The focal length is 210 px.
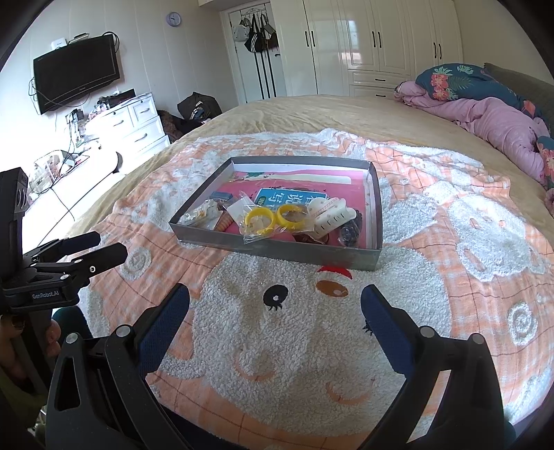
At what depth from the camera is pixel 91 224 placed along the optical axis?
40.7 centimetres

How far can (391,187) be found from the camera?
13.67 inches

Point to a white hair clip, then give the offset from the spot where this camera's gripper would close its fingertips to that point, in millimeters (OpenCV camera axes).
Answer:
(331, 215), offset (65, -52, 116)

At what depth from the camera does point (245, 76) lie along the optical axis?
2769mm

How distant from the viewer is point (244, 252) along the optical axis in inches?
11.19

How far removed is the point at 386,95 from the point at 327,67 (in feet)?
2.594

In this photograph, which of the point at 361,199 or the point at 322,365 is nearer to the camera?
the point at 322,365

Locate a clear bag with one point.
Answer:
(274, 216)

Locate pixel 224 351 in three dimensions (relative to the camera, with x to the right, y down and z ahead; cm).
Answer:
(-5.0, 12.2, 18.1)

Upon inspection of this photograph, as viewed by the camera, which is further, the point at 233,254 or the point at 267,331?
the point at 233,254

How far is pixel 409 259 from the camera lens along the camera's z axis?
22.8 cm

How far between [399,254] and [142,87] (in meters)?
2.279

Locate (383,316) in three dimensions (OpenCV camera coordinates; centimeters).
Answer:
(4.8, 3.9, 8.0)

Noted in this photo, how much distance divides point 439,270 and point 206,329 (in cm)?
28.0

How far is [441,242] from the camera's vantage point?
9.01 inches

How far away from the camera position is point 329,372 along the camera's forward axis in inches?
5.90

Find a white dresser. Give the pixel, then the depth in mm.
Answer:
(135,125), 1209 mm

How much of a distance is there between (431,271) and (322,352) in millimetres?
160

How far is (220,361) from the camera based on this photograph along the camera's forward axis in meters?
0.173

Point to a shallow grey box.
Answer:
(277, 248)

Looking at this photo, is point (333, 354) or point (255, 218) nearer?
point (333, 354)
